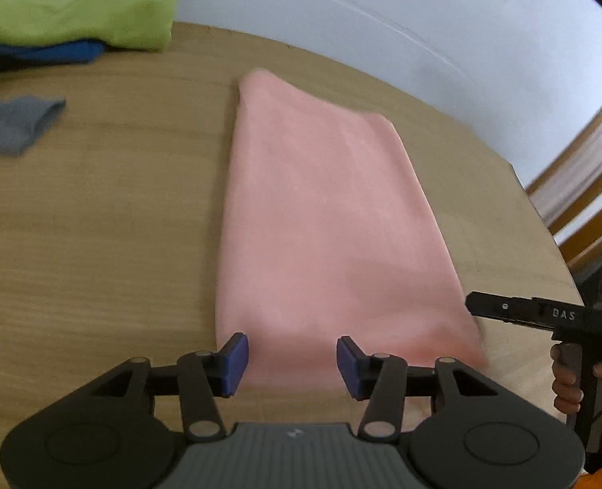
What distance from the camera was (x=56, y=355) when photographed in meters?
0.115

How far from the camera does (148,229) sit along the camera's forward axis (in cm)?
18.2

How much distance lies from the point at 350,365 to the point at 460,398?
0.165 ft

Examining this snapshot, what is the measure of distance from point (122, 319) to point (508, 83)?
3.742 ft

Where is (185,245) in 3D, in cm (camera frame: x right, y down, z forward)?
(-7.6, 0.0, 18.7)

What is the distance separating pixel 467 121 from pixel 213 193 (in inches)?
38.20

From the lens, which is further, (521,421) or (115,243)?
(115,243)

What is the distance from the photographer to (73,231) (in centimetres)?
15.7

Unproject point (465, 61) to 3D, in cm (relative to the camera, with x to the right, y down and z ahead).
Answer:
(49.3, -55.2, 66.7)

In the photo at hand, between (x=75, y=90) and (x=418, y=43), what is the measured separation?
0.782 m

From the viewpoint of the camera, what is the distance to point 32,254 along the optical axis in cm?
13.5

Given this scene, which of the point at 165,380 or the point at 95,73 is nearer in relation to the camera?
the point at 165,380

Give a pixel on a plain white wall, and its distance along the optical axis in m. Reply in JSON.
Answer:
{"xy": [414, 26], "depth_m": 0.586}

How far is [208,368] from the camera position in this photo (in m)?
0.092

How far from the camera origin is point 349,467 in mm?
44

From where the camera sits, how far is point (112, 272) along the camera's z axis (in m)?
0.156

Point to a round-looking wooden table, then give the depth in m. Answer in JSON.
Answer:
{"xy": [94, 226], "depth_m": 0.166}

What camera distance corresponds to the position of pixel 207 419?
0.191 feet
